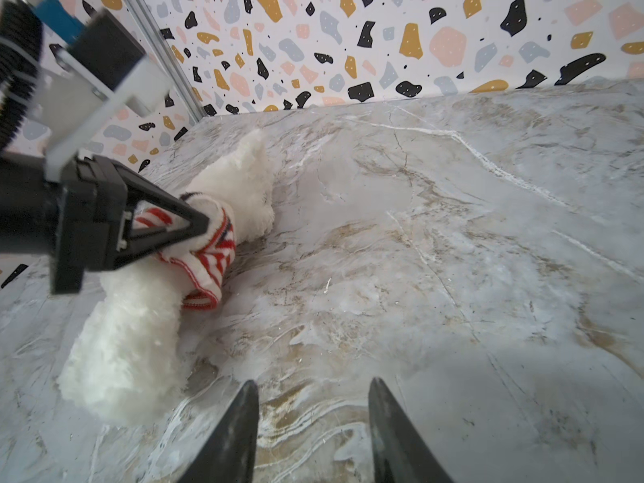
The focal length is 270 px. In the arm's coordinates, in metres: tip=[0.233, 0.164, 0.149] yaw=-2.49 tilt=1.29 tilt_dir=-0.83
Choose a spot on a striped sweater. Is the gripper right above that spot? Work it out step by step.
Striped sweater: at (211, 255)
Where the gripper would land: (372, 464)
Error right in the picture ~ -0.120 m
Error up in the picture ~ 0.148 m
Picture right, in the arm's axes = (cos(yaw), sin(yaw)) = (cos(-2.49), sin(-2.49)) = (-0.795, -0.606)
Picture up, in the arm's axes = (-sin(yaw), cos(yaw)) = (0.606, -0.795)
Move = error right * picture right + error up * picture up = -0.120 * (-0.795, -0.606) + 0.148 * (0.606, -0.795) = (0.185, -0.045) m
Target = tip + move = (0.233, 0.164) + (0.185, -0.045) = (0.418, 0.119) m
Length of the move = sqrt(0.185**2 + (-0.045)**2) = 0.190 m
Lined up (within 0.02 m)? 0.190 >= 0.02, so no
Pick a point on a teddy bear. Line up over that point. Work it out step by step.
Teddy bear: at (130, 335)
Where the gripper would land: (372, 464)
Error right in the picture ~ -0.168 m
Error up in the picture ~ 0.075 m
Picture right, in the arm's axes = (cos(yaw), sin(yaw)) = (cos(-2.49), sin(-2.49)) = (-0.795, -0.606)
Picture up, in the arm's axes = (-sin(yaw), cos(yaw)) = (0.606, -0.795)
Move = error right * picture right + error up * picture up = -0.168 * (-0.795, -0.606) + 0.075 * (0.606, -0.795) = (0.179, 0.042) m
Target = tip + move = (0.233, 0.164) + (0.179, 0.042) = (0.412, 0.206) m
Length of the move = sqrt(0.179**2 + 0.042**2) = 0.184 m
Lined up already (within 0.02 m)? 0.184 >= 0.02, so no
